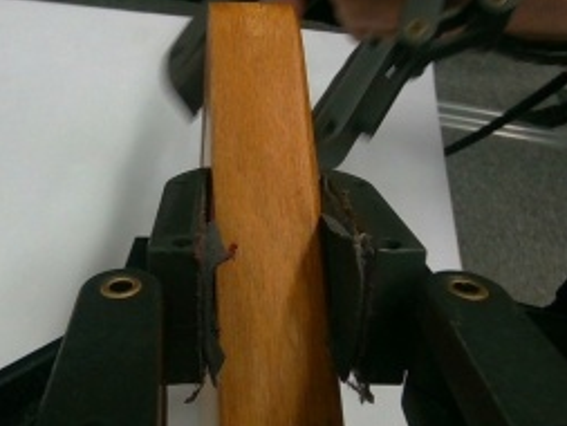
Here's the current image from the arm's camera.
Query: Report the point-to-point distance between the surface at (135, 220) and the surface at (12, 279).
Result: Looks like 3.1in.
Query: Tell me how far into the scene the surface at (209, 344) sits, measured from the camera.
Result: Somewhere near 3.1in.
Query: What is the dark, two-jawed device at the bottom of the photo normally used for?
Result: It is a gripper, used for grasping and holding objects.
Query: Could you work out the distance between the rail at (254, 95) and the surface at (263, 102)?
Result: Close to 0.1in.
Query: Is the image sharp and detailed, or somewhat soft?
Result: The image is somewhat soft and grainy, with blur most noticeable near the top.
Query: Checking: how far is the rail at (254, 95) from my camera right now?
Result: 4.0in, roughly.
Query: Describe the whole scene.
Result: A long orange-brown wooden bar runs up the middle of the view, between the two worn pads of a dark gripper. Behind it is a plain white surface, with grey flooring visible on the right. More dark jointed parts and a bit of what looks like skin appear near the top.
